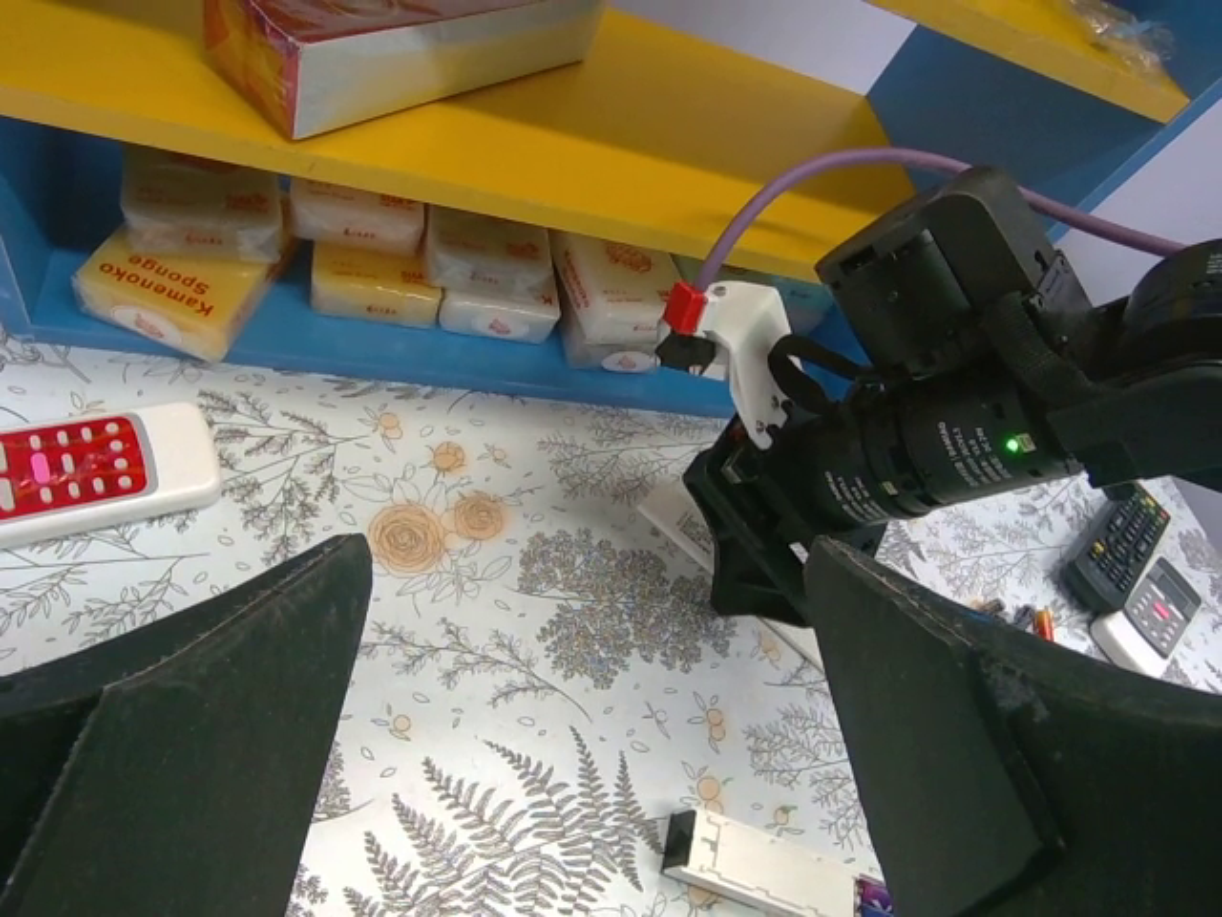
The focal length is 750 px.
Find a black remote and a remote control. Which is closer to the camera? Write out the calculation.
Black remote: at (1100, 574), depth ≈ 54.8 cm
Remote control: at (111, 469), depth ≈ 32.8 cm
Compare the depths: 32.8 < 54.8
Closer to the camera: remote control
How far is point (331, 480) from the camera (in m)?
0.384
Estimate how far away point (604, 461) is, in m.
0.458
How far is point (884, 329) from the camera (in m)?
0.280
